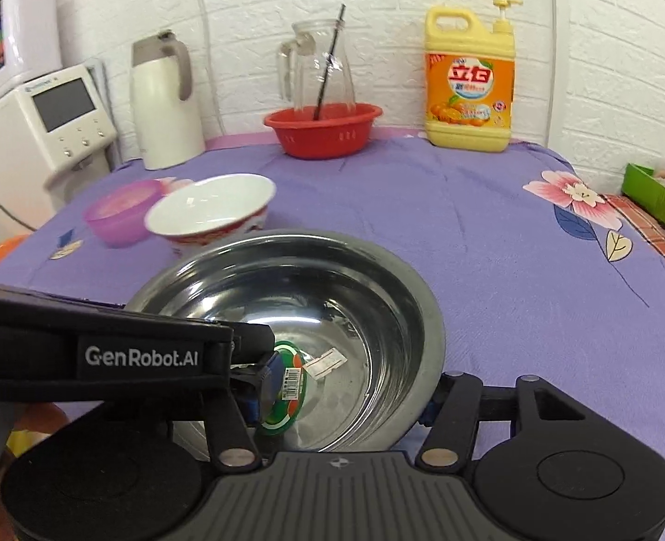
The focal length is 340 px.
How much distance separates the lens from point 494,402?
0.080 m

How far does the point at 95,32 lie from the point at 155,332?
87.0cm

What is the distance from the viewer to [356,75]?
54.7 cm

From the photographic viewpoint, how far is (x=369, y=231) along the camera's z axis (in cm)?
30.3

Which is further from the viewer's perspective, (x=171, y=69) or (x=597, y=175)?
(x=597, y=175)

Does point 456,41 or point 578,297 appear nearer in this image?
point 578,297

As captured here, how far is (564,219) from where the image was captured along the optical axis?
0.282m

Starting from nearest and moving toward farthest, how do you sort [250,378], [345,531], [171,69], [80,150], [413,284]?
[345,531]
[250,378]
[413,284]
[171,69]
[80,150]

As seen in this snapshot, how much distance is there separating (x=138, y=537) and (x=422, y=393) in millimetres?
80

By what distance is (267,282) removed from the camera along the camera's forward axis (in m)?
0.168

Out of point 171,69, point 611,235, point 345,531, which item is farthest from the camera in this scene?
point 171,69

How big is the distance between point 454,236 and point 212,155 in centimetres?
47.0

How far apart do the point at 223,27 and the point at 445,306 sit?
63.1cm

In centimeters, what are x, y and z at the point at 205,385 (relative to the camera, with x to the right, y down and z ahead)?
(-3.2, 2.9, 7.9)

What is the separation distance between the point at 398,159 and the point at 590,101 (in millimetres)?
446

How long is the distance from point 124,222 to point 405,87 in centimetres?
50.1

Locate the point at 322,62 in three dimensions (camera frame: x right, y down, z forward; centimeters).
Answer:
(-1.6, -29.5, 42.9)

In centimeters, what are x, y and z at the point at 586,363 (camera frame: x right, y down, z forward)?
(15.2, 5.6, 16.1)

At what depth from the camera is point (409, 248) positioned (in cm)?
27.6

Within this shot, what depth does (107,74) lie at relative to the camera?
573mm

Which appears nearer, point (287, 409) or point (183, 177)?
point (287, 409)

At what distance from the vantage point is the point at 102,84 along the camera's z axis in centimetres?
57.6

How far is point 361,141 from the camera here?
0.483 meters
